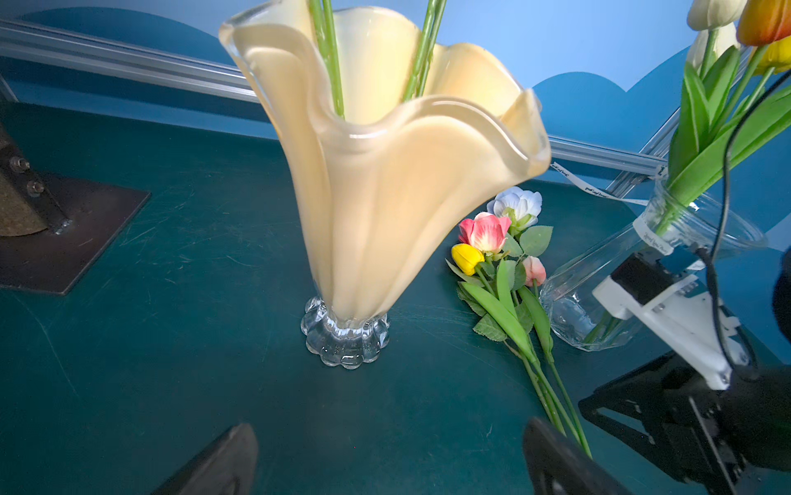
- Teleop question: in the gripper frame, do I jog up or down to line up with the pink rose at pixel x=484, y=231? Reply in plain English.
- For pointing at the pink rose at pixel x=484, y=231, the required vertical shift in the gripper's own frame is down.
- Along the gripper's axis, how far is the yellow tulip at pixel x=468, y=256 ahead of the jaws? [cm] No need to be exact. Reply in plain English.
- Along the tool axis, the yellow tulip at pixel x=468, y=256 sits beyond the tool tip by 25 cm.
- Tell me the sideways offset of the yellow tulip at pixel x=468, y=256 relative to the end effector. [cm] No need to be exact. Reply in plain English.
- The left/right displacement of the yellow tulip at pixel x=468, y=256 relative to the tool tip is 10 cm right.
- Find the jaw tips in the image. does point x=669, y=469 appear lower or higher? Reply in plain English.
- Point x=669, y=469 is lower in the image.
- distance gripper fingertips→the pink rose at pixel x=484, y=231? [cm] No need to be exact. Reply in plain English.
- The pink rose at pixel x=484, y=231 lies roughly 31 cm from the fingertips.
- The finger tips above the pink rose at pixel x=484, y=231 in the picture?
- No.
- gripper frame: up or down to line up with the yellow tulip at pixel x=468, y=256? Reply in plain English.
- To aim directly at the yellow tulip at pixel x=468, y=256, the end effector must shift, in its own frame, down.
